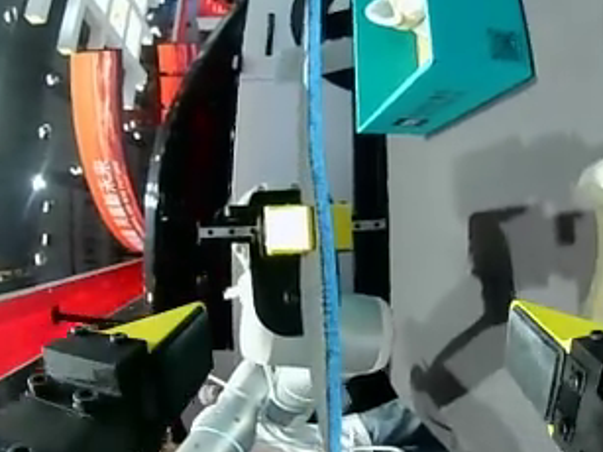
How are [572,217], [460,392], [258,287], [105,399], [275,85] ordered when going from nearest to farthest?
[105,399]
[258,287]
[572,217]
[460,392]
[275,85]

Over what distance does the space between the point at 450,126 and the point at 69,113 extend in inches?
282.63

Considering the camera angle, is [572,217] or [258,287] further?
[572,217]

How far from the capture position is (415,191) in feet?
2.811

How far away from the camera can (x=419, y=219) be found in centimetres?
84.4

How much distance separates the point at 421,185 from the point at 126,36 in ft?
24.256

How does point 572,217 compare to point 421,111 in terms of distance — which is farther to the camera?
point 421,111

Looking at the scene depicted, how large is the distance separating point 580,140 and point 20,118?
22.793ft

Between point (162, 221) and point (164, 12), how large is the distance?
552.3 cm

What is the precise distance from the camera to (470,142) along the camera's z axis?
603 millimetres

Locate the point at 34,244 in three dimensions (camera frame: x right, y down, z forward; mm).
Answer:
(-4309, 468, 5726)

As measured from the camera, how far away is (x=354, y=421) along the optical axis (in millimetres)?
1394

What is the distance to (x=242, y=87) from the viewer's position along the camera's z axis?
2.655 meters

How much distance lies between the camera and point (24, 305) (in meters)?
5.319

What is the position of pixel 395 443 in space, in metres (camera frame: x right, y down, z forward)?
(0.308, 0.801, 1.342)

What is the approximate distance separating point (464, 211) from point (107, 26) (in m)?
7.770

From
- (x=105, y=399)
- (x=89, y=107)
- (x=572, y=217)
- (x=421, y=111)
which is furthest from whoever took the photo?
(x=89, y=107)

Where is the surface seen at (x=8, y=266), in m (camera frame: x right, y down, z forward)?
(-4.485, 0.800, 5.218)

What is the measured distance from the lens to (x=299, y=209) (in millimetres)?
201

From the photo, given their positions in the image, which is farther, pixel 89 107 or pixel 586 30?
pixel 89 107

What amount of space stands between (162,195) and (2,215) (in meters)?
4.325

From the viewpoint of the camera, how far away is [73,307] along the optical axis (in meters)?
6.331

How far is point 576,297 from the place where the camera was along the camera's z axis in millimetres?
371
